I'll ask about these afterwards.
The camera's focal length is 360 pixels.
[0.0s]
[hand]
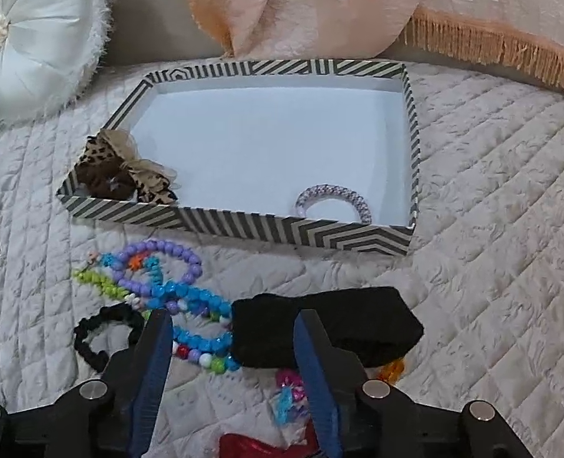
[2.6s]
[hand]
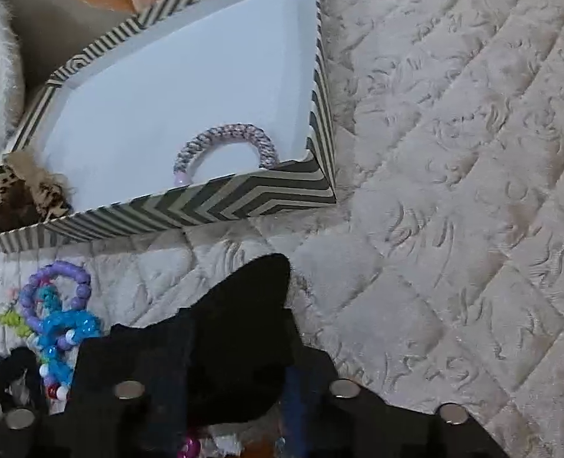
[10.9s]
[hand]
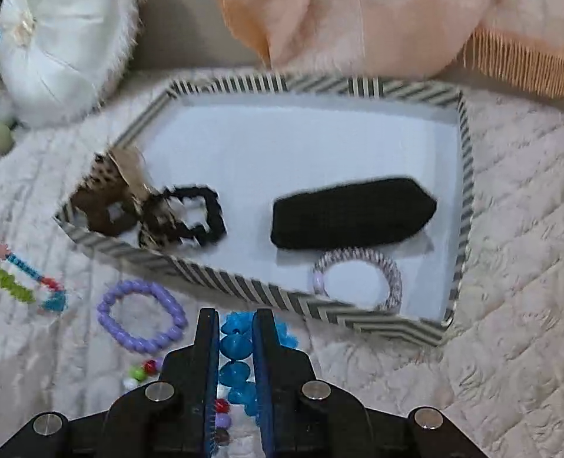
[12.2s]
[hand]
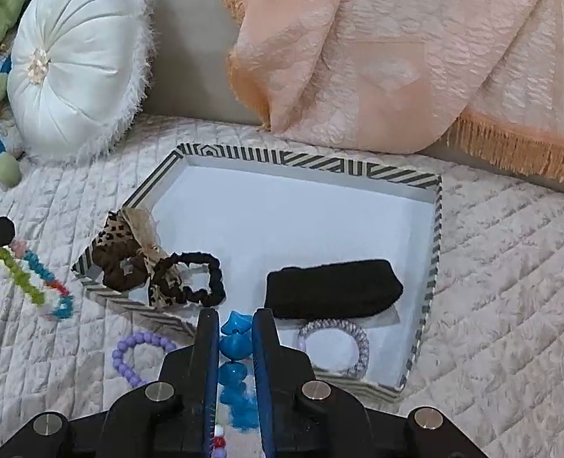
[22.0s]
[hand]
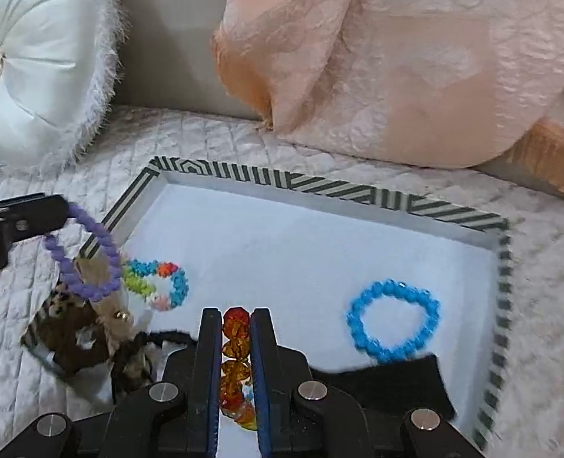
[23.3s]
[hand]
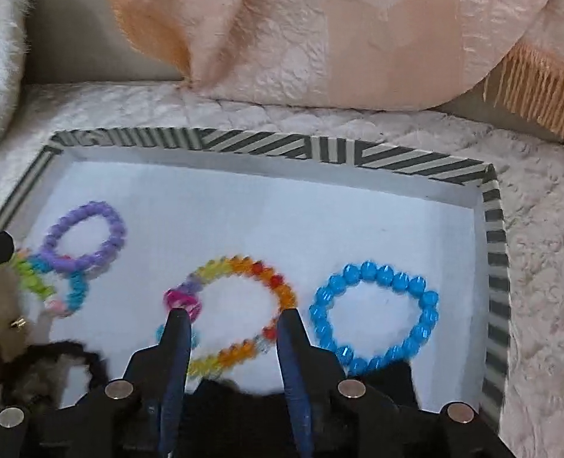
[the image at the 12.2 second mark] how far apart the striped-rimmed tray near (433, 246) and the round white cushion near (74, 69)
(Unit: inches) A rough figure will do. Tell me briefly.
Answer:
About 22 inches.
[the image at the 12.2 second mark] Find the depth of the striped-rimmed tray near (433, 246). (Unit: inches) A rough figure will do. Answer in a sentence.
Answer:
Its depth is about 12 inches.
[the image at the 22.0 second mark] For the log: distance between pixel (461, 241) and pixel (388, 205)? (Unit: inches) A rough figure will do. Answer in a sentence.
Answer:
The distance is about 3 inches.
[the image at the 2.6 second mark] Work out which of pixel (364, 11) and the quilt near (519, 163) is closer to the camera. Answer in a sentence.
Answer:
The quilt near (519, 163) sits closer.
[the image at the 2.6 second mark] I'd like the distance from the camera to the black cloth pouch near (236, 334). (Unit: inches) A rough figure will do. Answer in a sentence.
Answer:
The camera is 4 inches from the black cloth pouch near (236, 334).
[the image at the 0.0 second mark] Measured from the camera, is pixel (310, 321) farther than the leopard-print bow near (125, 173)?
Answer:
no
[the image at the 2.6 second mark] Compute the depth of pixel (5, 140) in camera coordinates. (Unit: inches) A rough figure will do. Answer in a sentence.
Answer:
It's 17 inches away.
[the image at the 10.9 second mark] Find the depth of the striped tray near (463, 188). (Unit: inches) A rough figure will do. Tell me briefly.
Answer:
Roughly 9 inches from the viewpoint.
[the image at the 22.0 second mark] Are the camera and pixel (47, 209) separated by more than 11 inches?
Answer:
no
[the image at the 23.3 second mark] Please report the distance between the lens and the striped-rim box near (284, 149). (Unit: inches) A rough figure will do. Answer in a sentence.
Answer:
Its depth is about 9 inches.
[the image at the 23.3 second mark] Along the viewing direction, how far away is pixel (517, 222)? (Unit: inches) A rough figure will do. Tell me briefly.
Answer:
Around 8 inches.
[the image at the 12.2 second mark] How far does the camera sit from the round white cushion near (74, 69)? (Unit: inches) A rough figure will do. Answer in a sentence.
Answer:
The camera is 18 inches from the round white cushion near (74, 69).
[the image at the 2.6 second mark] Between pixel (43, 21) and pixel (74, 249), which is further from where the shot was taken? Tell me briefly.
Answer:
Looks like pixel (43, 21).
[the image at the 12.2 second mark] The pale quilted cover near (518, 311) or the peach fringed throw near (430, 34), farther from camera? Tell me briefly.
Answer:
The peach fringed throw, I'd say.
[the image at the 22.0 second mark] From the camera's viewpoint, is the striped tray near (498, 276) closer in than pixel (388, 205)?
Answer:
yes
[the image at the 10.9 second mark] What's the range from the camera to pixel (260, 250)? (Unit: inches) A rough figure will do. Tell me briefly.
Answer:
10 inches or so.
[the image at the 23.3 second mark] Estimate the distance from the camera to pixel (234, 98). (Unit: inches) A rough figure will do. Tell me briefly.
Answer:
Somewhere near 12 inches.
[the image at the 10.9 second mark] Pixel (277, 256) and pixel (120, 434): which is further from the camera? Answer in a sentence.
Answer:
My answer is pixel (277, 256).
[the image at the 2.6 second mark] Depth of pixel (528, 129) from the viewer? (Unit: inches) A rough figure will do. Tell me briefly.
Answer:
Depth: 5 inches.
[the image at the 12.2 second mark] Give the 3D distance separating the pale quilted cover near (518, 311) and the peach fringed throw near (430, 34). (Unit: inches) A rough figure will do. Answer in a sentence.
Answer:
My estimate is 11 inches.
